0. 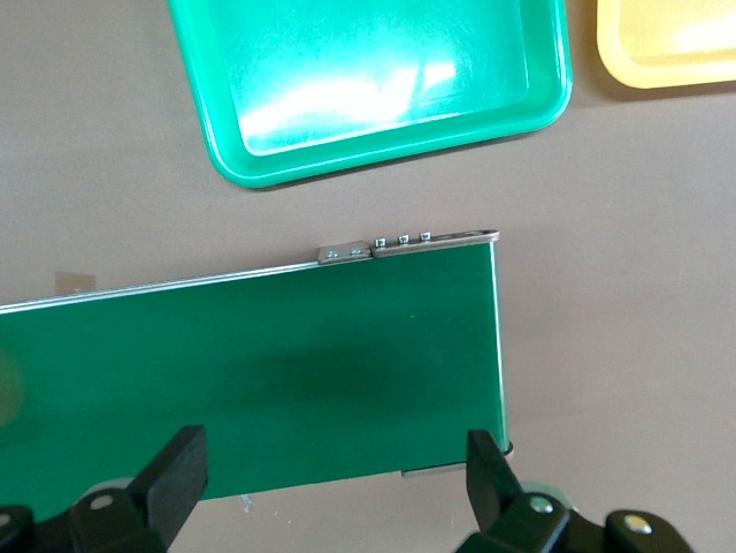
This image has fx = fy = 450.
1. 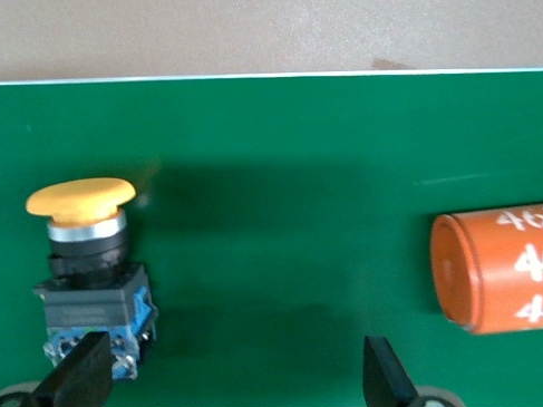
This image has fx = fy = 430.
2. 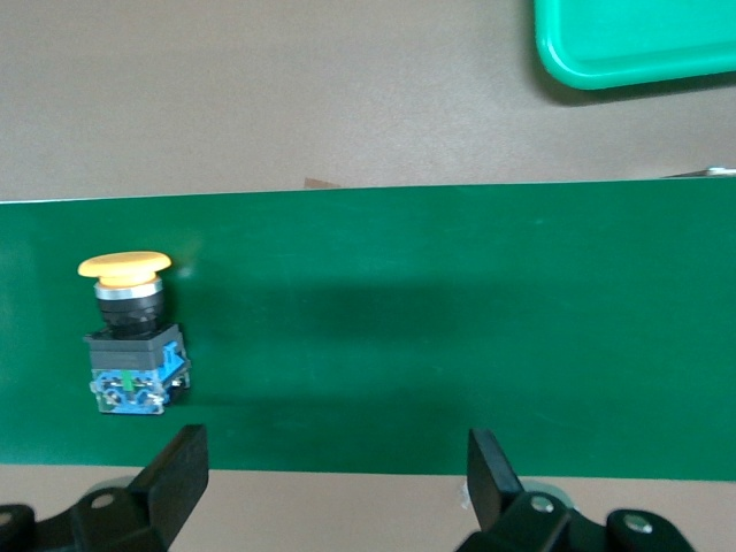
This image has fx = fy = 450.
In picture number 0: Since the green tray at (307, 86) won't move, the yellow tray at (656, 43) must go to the left in the image to meet it.
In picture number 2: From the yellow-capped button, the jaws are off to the right as seen in the photo.
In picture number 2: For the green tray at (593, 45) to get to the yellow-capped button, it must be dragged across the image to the left.
